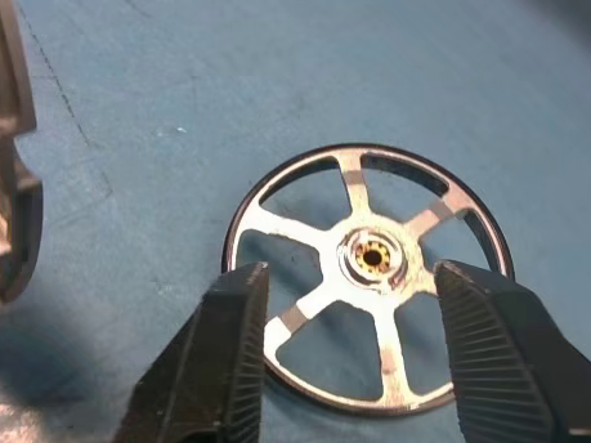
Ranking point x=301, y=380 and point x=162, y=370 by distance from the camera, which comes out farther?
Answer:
point x=301, y=380
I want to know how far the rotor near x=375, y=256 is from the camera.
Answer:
15.4 centimeters
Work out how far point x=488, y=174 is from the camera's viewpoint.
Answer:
23.6 centimeters
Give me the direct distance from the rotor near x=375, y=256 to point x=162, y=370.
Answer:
9.7 centimeters
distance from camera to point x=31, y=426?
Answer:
12.3 centimeters
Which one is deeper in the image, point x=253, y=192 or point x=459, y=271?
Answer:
point x=253, y=192
